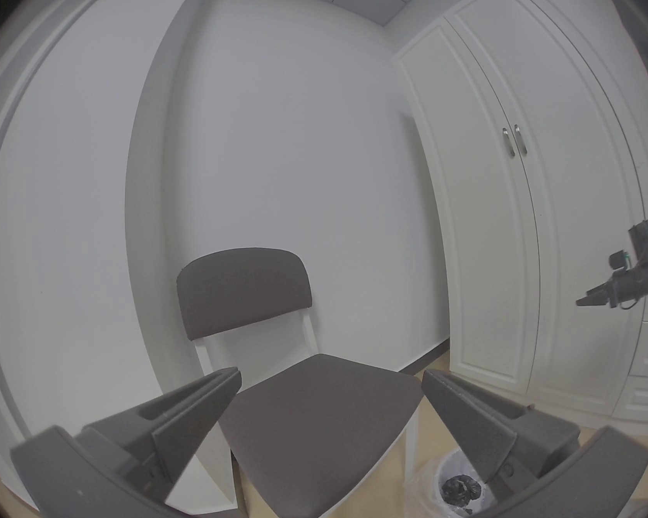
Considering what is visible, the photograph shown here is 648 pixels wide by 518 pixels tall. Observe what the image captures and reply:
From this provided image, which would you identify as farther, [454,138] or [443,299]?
[443,299]

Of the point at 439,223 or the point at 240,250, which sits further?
the point at 439,223

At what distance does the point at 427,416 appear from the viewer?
65.4cm

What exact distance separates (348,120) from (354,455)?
3.963 ft

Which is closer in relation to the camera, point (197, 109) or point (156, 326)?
point (156, 326)

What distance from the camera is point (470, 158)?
2.078 feet

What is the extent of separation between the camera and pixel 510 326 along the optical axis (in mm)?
559

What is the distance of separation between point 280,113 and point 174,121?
1.398 feet

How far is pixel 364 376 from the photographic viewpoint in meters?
0.437

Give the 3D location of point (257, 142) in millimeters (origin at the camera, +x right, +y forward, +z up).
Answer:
(-258, 701, 452)

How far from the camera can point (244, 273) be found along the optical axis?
1.691 feet

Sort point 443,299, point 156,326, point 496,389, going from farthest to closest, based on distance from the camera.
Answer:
1. point 443,299
2. point 496,389
3. point 156,326

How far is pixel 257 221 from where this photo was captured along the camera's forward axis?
2.260ft

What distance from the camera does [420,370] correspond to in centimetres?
101.1

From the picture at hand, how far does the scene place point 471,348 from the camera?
0.718 metres

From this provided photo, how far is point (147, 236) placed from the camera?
0.410 meters

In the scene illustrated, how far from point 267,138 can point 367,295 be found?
2.564ft

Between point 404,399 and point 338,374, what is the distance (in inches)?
7.38

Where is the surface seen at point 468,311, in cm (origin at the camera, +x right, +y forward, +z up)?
(62.8, 73.0, -21.8)

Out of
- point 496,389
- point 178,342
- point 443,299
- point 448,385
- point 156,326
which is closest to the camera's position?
point 448,385

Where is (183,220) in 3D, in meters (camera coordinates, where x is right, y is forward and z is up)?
(-0.461, 0.581, 0.133)

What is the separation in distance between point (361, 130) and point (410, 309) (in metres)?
0.969

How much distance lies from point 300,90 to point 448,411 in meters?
1.146
